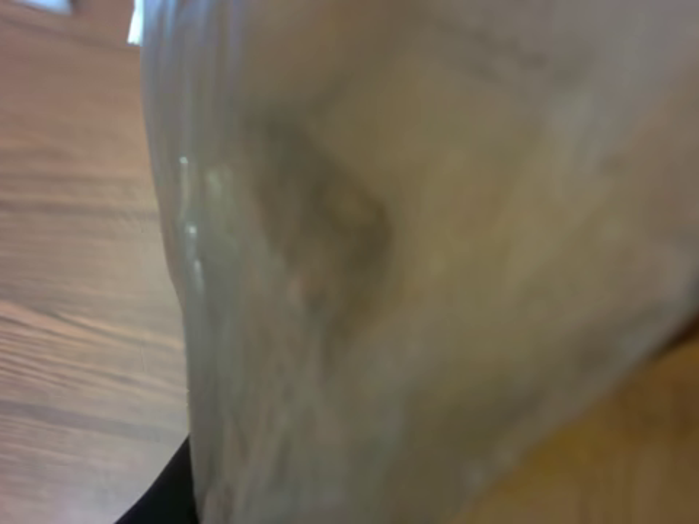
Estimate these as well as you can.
Prompt: Depth of the spot at column 72, row 306 from the viewer?
Response: 0.344m

Prompt: I want to know how far the spot at column 41, row 498 is from the spot at column 72, row 306.
Response: 0.148m

Prompt: Please report the distance between the lens and the spot at column 41, row 498.
Response: 0.343m

Prompt: What depth does the camera see the spot at column 86, row 95 at?
Response: 0.344m

Prompt: Estimate depth: the spot at column 32, row 61.
Response: 0.337m

Prompt: What's the camera depth reading for the spot at column 54, row 70?
Response: 0.340m

Prompt: Taking 0.2m as the threshold, is the spot at column 171, row 312 beyond it from the camera? Answer yes or no.
Response: yes

